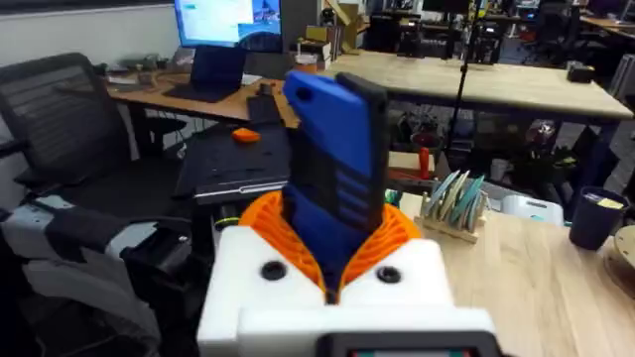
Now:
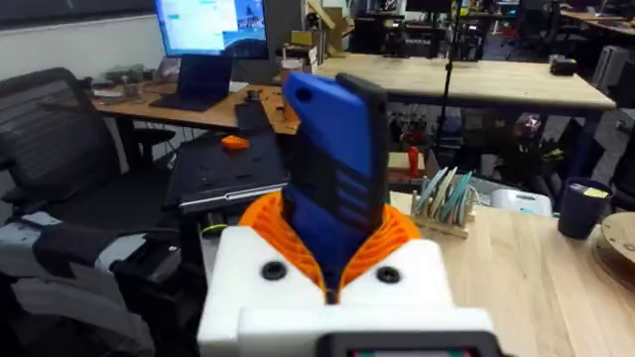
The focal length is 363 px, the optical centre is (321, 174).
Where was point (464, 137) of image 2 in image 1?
[475, 140]
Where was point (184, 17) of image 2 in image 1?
[200, 7]
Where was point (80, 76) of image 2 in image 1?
[96, 62]
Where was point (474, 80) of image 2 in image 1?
[489, 84]
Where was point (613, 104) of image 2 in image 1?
[630, 114]
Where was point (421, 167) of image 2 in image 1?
[431, 168]
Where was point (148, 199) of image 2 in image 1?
[157, 188]
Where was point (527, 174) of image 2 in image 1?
[538, 180]
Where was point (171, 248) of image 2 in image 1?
[181, 238]
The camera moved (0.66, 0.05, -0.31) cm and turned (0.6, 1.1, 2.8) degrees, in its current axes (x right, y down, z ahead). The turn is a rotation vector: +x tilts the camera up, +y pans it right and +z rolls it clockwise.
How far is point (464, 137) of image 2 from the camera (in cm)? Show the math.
Same point in image 1: (475, 140)
Lens distortion: small
Without the rotation = (475, 140) rotated by (-0.6, -1.1, -2.8) degrees = (465, 137)
Disparity in x = 465 − 464 = 1 px, too small to triangulate
Depth by eye ≈ 257.6 cm
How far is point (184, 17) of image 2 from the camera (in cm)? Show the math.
Same point in image 1: (200, 7)
Lens distortion: small
Without the rotation = (200, 7) rotated by (-0.6, -1.1, -2.8) degrees = (185, 17)
Disparity in x = 185 − 184 = 1 px, too small to triangulate
Depth by eye ≈ 205.3 cm
